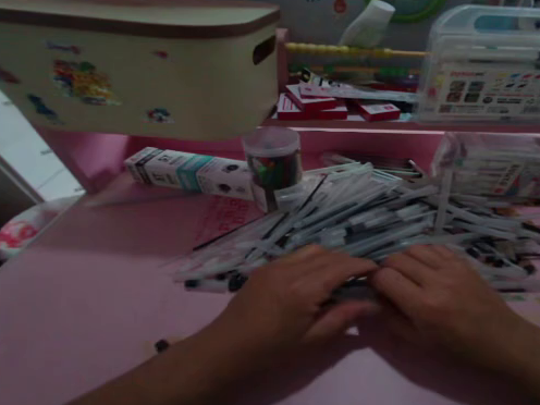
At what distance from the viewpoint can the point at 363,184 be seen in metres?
0.399

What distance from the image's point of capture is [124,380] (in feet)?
0.911

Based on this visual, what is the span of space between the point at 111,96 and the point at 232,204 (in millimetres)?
228

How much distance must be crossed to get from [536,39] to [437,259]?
278mm

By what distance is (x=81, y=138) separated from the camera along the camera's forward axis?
0.466 metres

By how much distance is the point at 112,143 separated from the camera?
52.1 cm

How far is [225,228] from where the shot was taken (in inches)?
17.40

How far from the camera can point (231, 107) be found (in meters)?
0.301

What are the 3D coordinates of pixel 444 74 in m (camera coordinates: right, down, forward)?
(0.163, -0.161, 0.275)

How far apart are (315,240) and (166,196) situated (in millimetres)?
230

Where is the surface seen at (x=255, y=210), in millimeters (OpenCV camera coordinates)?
(-15, 11, 463)

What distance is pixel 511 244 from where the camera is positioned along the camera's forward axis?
34.4 cm

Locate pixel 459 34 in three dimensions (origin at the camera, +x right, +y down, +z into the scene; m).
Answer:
(0.160, -0.193, 0.236)

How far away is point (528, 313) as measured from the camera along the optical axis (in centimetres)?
30.2

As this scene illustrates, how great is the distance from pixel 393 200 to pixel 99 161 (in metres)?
0.384

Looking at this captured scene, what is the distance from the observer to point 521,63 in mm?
250
